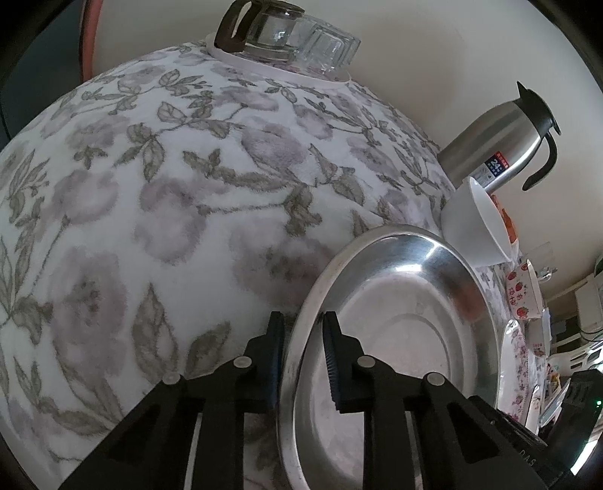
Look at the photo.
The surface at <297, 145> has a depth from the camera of 0.193 meters.
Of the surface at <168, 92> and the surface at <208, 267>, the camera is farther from the surface at <168, 92>.
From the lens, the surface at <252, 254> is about 0.135 meters away.
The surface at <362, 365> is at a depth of 0.076 meters.
